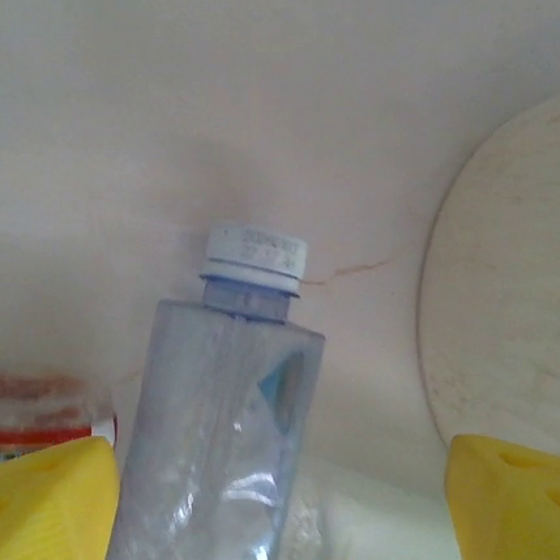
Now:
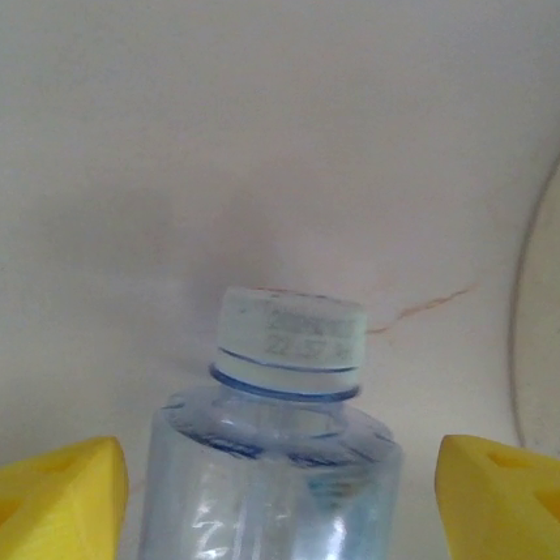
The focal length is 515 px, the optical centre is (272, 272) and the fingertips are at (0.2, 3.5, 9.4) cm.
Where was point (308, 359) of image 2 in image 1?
[267, 262]
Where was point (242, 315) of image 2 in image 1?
[225, 233]
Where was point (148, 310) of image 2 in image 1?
[156, 243]
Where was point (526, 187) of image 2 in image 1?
[434, 191]
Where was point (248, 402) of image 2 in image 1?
[225, 291]
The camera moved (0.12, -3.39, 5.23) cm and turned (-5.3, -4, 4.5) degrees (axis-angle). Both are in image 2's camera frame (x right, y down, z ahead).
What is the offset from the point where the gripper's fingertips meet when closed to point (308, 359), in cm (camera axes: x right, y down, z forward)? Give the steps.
In image 1: (267, 262)
Lens distortion: small
Without the rotation = (267, 262) rotated by (5.3, 4, -4.5) degrees = (300, 213)
Shift in y = 213 - 359 = -146 px
Pixels from centre = 213 - 272 = -59 px
Depth = (focal length · move down - pixels from centre · move ahead) / shift = (515 · (-3.39) - (-59) · 5.23) / (-146) = (-1745.85 - (-308.57)) / (-146) = -1437.28 / (-146) = 9.8 cm
Right of the camera = (x - centre x) · depth / focal length = (308 - 272) · 9.8 / 515 = 0.7 cm
Down from the camera = (y - centre y) · depth / focal length = (359 - 272) · 9.8 / 515 = 1.7 cm
Offset = (right, down, depth) - fingertips = (0.7, 1.7, 9.8) - (0.2, 3.5, 9.4) = (0.5, -1.8, 0.4) cm
Is that point where the fingertips would close? maybe
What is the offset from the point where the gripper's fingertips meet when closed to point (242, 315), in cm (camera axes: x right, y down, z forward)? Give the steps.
In image 1: (225, 233)
Lens distortion: small
Without the rotation = (225, 233) rotated by (5.3, 4, -4.5) degrees = (256, 187)
Shift in y = 187 - 315 = -128 px
Pixels from centre = 187 - 272 = -85 px
Depth = (focal length · move down - pixels from centre · move ahead) / shift = (515 · (-3.39) - (-85) · 5.23) / (-128) = (-1745.85 - (-444.55)) / (-128) = -1301.3 / (-128) = 10.2 cm
Right of the camera = (x - centre x) · depth / focal length = (242 - 272) · 10.2 / 515 = -0.6 cm
Down from the camera = (y - centre y) · depth / focal length = (315 - 272) · 10.2 / 515 = 0.9 cm
Offset = (right, down, depth) - fingertips = (-0.6, 0.9, 10.2) - (0.2, 3.5, 9.4) = (-0.8, -2.6, 0.8) cm
Is that point where the fingertips would close? no
